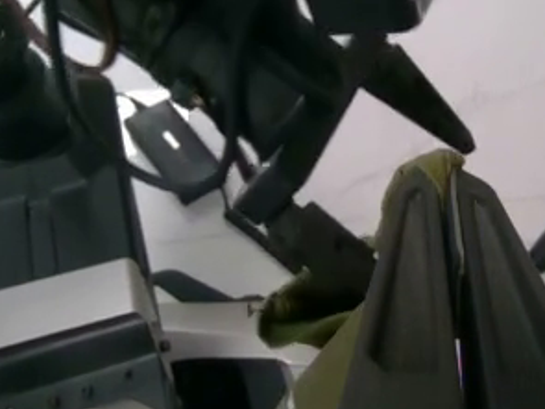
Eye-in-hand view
the depth at the spot at (359, 147)? 1.25 metres
In three-dimensional space, how far apart are the spot at (54, 309) and the spot at (359, 147)? 0.82 metres
Of the spot at (54, 309) and the spot at (146, 111), which has the smaller depth? the spot at (54, 309)
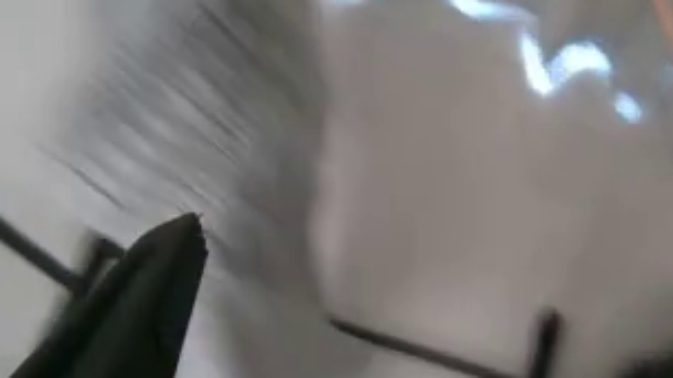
the depth at the spot at (446, 204)? 1.24 metres
In three-dimensional space, how far apart are the spot at (574, 195) and the spot at (27, 147)? 0.94 metres
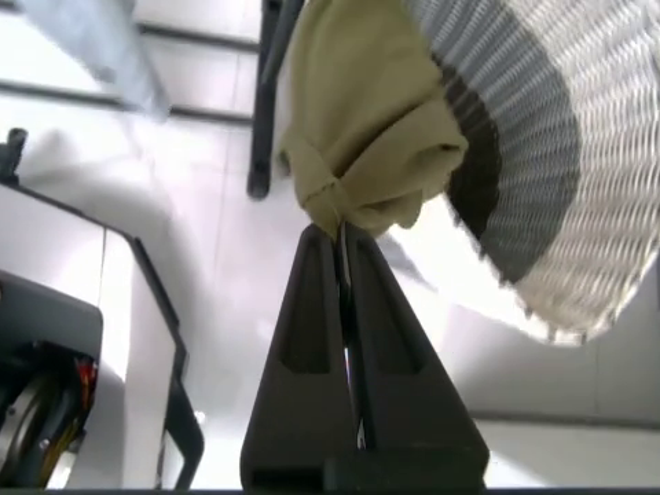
the depth at the spot at (270, 191)? 0.84 metres
In three-dimensional space, how far apart are the spot at (194, 388) and the spot at (528, 461)? 0.54 metres
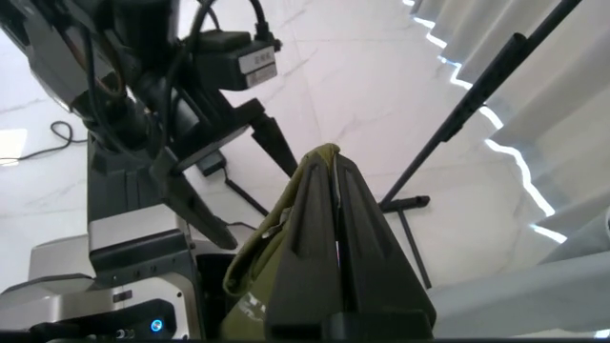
the depth at the spot at (498, 160)? 1.38 metres
In three-dimensional space, how far apart are the spot at (498, 160) and the spot at (581, 88)? 0.39 metres
